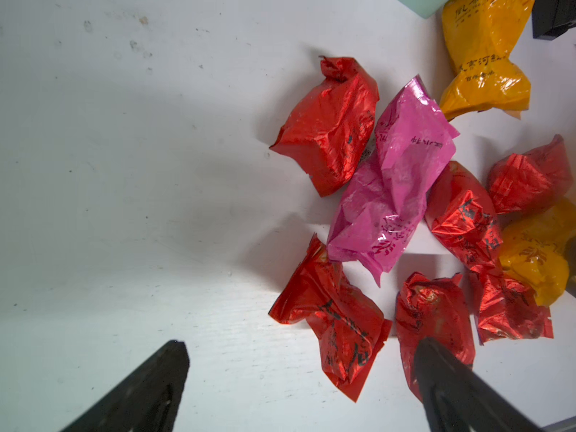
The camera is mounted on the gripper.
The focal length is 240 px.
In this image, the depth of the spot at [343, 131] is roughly 147 mm.
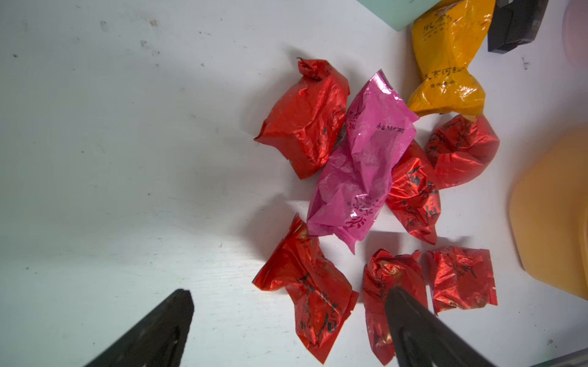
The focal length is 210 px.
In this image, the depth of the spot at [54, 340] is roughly 124 mm.
